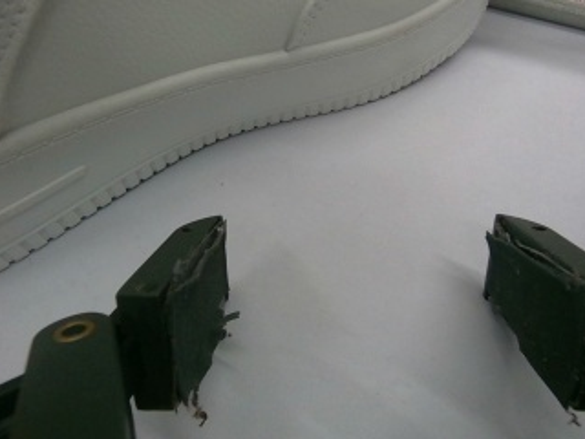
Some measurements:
the spot at pixel (106, 77) z-depth - 10.5 centimeters
range offset the spot at pixel (99, 136) behind the spot at pixel (425, 388) - 2.4 centimeters
depth at the spot at pixel (514, 35) - 18.4 centimeters
